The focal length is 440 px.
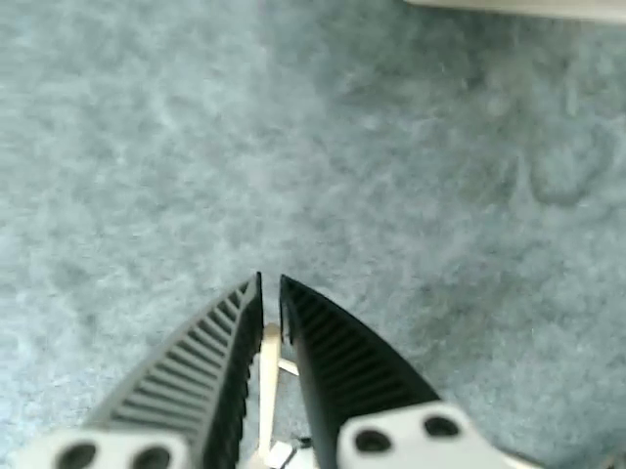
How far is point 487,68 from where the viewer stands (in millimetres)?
155

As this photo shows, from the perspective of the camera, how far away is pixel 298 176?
0.586ft

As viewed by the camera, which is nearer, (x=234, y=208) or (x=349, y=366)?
(x=349, y=366)

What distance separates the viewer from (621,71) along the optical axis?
15.6 centimetres

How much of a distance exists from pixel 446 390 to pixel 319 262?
117 mm

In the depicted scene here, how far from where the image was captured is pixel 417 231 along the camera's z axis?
0.192 meters

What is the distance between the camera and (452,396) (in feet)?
0.836

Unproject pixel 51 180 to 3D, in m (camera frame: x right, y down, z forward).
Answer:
(-0.104, -0.022, 0.185)

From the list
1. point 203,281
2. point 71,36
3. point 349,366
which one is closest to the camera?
point 349,366

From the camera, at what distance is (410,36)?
5.85 inches

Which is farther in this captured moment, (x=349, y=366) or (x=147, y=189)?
(x=147, y=189)

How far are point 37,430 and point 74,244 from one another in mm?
152

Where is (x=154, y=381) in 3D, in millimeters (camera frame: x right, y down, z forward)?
(-29, 29, 86)

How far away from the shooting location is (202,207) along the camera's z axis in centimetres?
19.2

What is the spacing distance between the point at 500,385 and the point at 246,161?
18.9cm

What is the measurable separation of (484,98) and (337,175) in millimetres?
60

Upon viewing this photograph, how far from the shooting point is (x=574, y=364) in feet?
0.793
